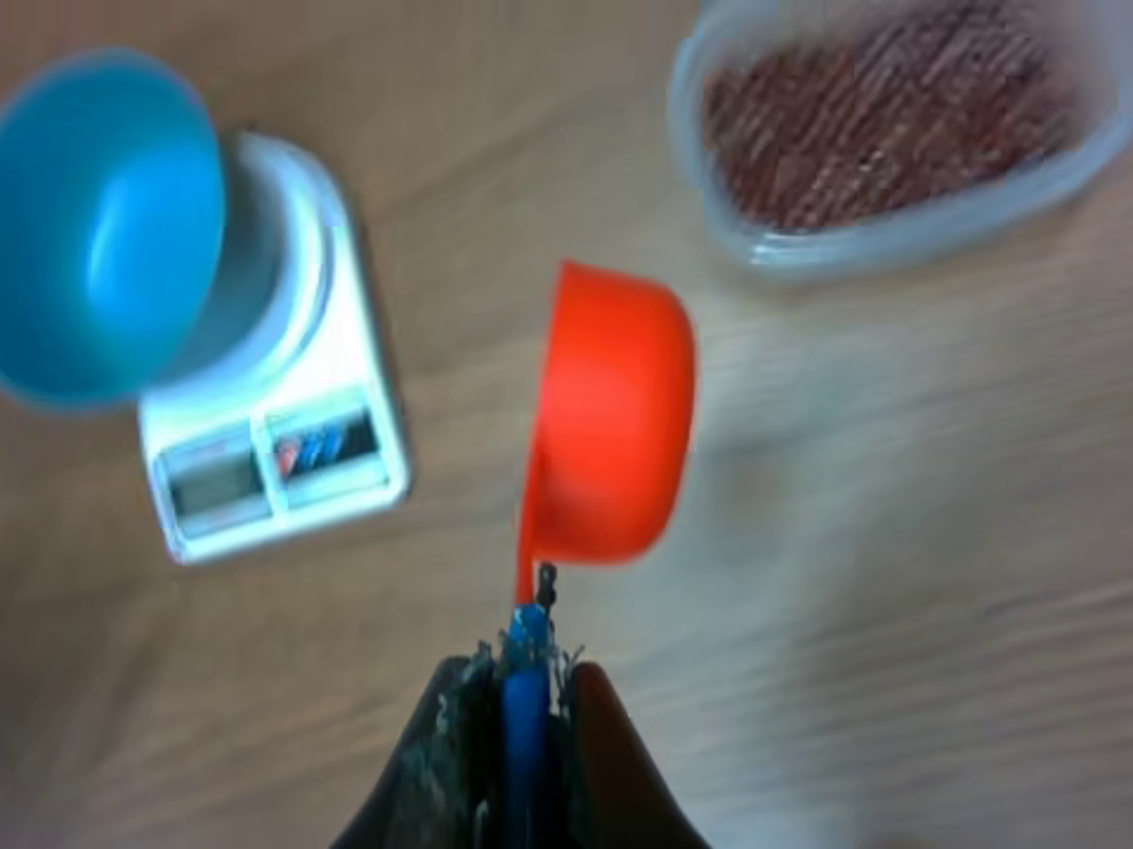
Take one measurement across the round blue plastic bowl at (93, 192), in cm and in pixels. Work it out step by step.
Actual size ≈ 17.1 cm
Edges: (44, 407), (133, 52)
Size in the image = sqrt((133 - 44)^2 + (407 - 52)^2) = 366 px
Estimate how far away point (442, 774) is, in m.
0.064
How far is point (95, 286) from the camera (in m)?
0.430
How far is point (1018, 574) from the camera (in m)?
0.322
